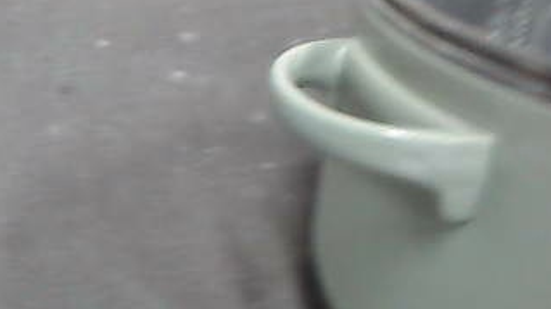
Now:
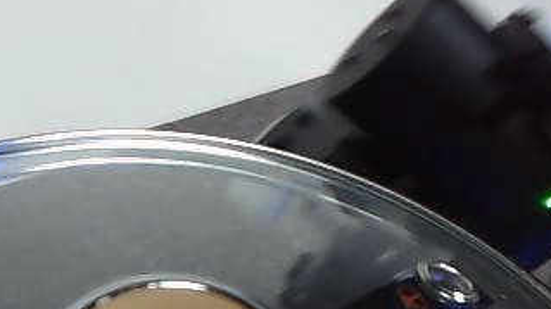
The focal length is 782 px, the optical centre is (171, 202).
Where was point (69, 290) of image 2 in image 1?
out of view
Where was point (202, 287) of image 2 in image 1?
moved
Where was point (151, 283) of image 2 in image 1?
moved
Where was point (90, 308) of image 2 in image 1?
moved
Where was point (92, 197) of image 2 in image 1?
out of view
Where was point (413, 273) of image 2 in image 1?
out of view
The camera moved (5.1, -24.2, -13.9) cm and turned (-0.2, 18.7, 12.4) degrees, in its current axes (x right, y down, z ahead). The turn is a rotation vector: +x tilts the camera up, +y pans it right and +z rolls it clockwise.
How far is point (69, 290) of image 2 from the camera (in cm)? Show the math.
In image 1: out of view, so can't triangulate
Estimated depth ≈ 18.2 cm
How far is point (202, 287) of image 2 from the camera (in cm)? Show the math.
In image 1: it moved, so can't triangulate
Estimated depth ≈ 11.5 cm
